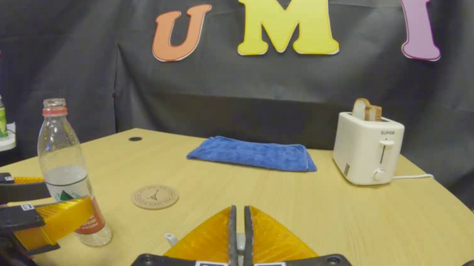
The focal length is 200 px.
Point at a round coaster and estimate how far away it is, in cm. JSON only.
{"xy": [154, 196], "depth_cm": 34.1}
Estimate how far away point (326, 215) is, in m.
0.300
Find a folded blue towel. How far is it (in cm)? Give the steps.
Location: (251, 152)
Endpoints: (196, 147), (311, 159)
Size in the image = √((311 − 196)² + (159 − 147)²) = 116 px
Physical size ≈ 35.7 cm
Distance from the camera = focal length × physical size / size in the image = 200 × 35.7 / 116 = 61.6 cm
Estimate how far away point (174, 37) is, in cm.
81.7
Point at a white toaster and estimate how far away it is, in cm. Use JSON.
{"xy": [368, 147], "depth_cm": 37.1}
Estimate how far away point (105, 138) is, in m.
0.708
